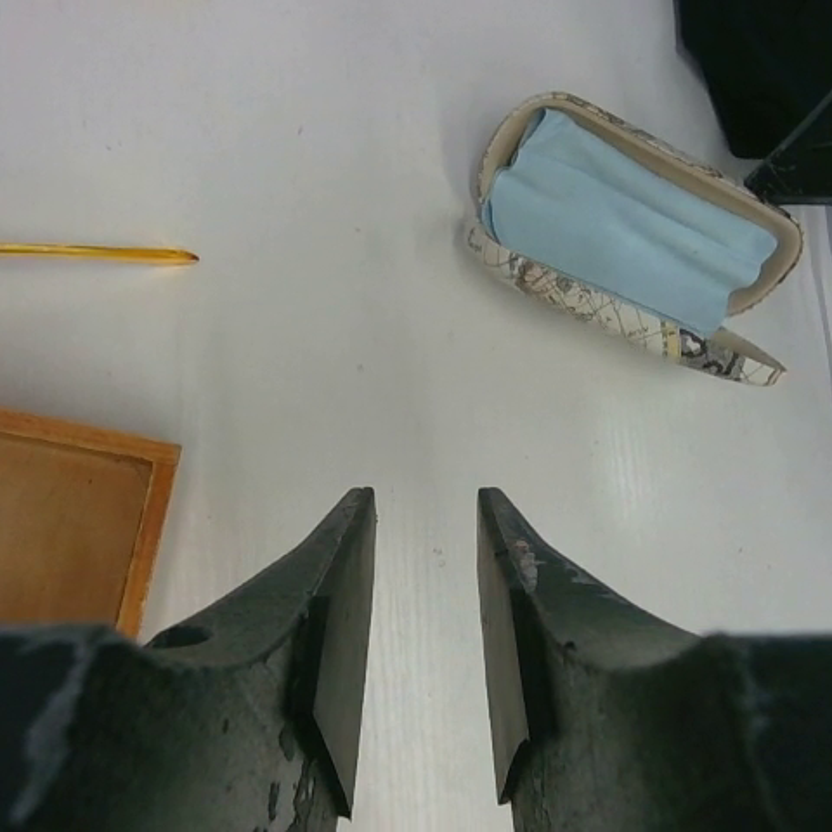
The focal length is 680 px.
For alignment with the light blue cloth at 633,226, what lateral step should the arm take in metres?
0.091 metres right
Along the tool's pointing axis, how far past the tip is the light blue cloth at 633,226 in metres?
0.169 metres
